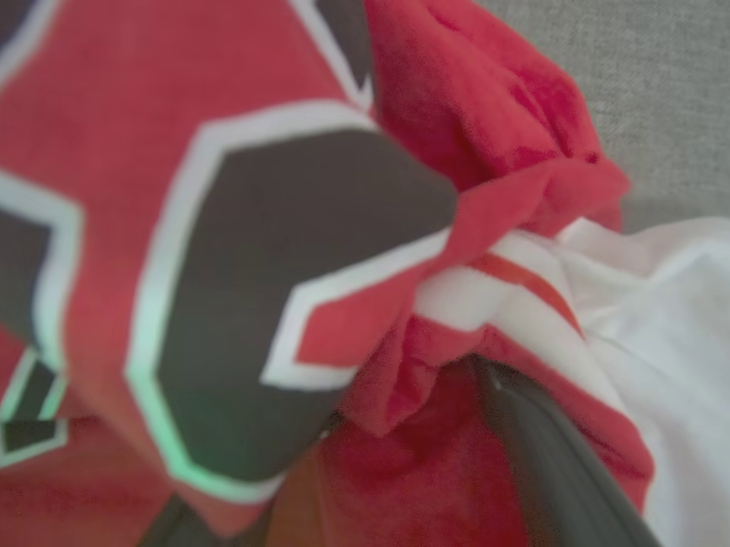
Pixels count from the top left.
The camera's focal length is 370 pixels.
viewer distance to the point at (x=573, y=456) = 6.2 centimeters.
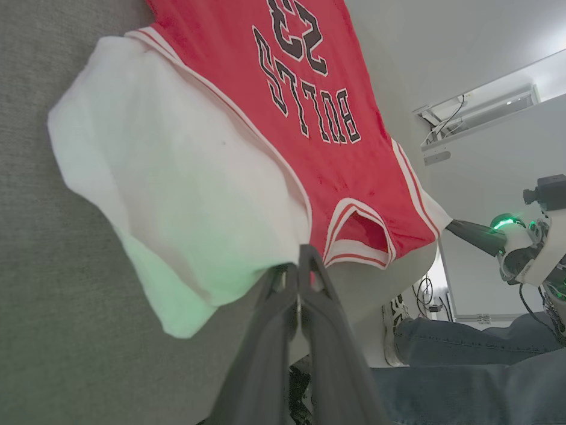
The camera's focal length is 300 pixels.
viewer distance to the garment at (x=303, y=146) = 24.0 centimeters.
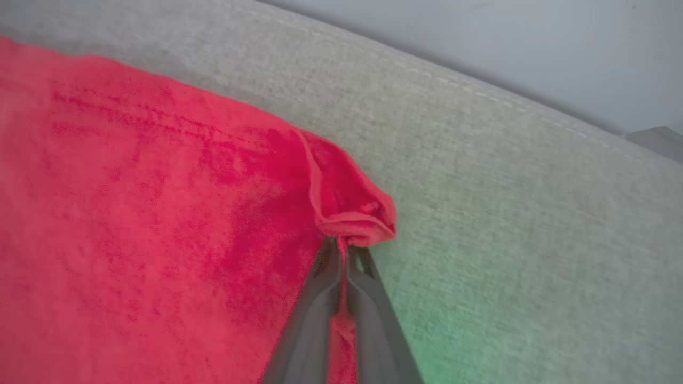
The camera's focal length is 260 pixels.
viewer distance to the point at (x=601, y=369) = 12.5 centimeters.
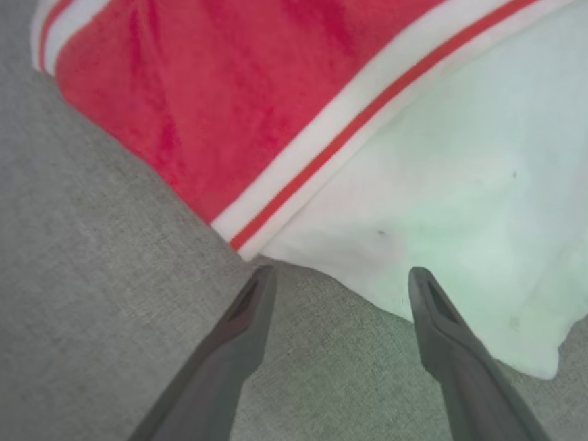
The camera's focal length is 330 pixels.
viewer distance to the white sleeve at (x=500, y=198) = 11.2 centimeters.
